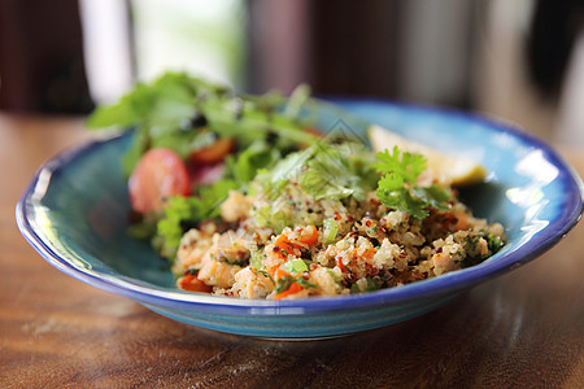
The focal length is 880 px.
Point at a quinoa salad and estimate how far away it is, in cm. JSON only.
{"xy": [283, 199], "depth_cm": 35.0}
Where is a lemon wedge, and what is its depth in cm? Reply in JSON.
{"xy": [434, 157], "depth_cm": 40.5}
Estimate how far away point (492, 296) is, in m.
0.345
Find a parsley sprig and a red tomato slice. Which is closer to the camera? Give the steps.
Parsley sprig: at (406, 184), depth ≈ 35.2 cm
Red tomato slice: at (157, 179), depth ≈ 42.1 cm
Depths: 35.2 < 42.1
Closer: parsley sprig
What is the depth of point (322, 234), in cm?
32.6
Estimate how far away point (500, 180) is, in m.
0.387
